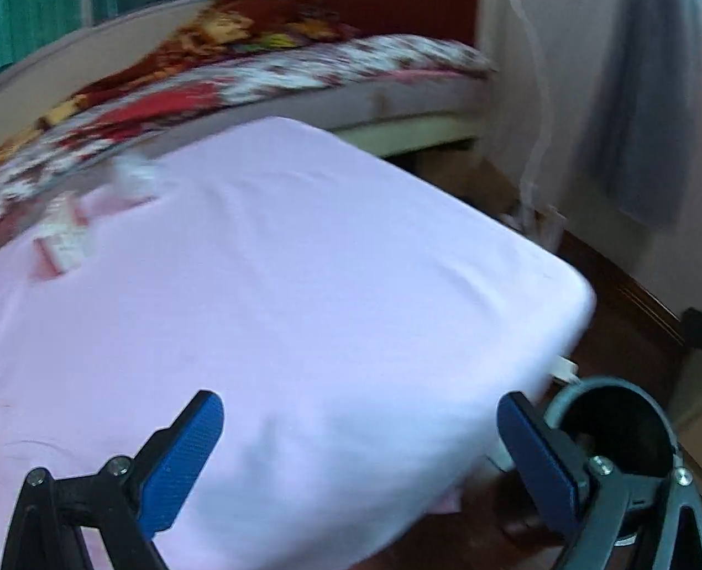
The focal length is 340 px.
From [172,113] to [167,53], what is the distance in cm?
110.5

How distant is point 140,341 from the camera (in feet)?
0.643

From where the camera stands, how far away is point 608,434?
0.396 m

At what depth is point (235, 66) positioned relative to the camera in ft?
2.416

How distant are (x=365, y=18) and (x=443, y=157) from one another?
762mm

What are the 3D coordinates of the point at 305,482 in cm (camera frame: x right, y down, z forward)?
(-2.1, 8.9, 13.4)

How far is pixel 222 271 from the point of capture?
0.241 m

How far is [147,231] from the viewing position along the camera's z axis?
0.296 meters

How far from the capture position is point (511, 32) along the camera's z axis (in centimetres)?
72.4

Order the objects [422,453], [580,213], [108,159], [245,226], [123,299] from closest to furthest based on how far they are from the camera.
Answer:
1. [422,453]
2. [123,299]
3. [245,226]
4. [108,159]
5. [580,213]

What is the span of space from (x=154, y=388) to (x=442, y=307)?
18.3 cm

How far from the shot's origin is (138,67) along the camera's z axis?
1049mm

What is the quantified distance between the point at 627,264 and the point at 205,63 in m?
1.653

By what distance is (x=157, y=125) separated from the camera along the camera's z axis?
18.68 inches

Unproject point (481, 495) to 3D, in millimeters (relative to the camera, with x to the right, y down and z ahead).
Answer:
(225, 360, 470)

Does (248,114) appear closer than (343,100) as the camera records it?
Yes

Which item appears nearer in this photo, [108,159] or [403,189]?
[403,189]

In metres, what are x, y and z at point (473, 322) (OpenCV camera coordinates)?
(0.074, 0.022, 0.194)

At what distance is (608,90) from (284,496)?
86.5cm

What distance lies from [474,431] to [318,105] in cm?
65.8

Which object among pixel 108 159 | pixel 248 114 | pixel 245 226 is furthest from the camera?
pixel 248 114

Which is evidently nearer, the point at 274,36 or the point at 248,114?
the point at 248,114

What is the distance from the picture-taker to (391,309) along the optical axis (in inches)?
8.09
